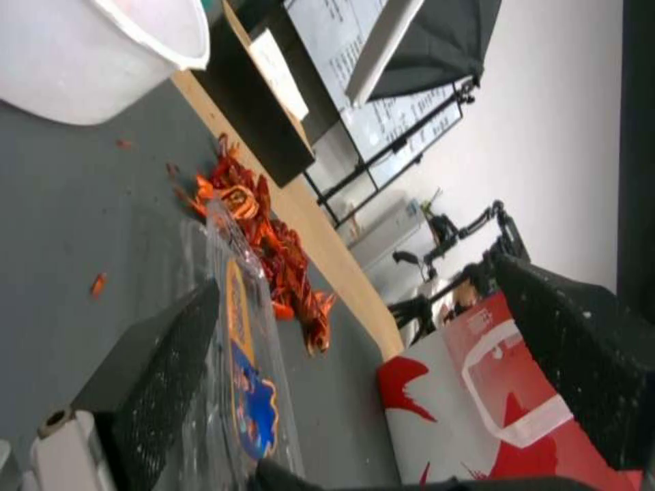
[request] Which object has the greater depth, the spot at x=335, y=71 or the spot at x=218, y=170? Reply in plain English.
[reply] I think the spot at x=335, y=71.
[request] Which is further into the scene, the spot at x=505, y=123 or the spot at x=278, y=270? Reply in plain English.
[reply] The more distant is the spot at x=505, y=123.
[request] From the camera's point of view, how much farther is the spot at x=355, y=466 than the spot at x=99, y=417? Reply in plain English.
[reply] Close to 35.5 cm.
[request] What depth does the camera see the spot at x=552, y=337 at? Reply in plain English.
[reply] The depth is 9.0 cm.
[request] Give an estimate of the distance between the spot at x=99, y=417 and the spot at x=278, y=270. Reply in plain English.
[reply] Best guess: 34.5 cm.
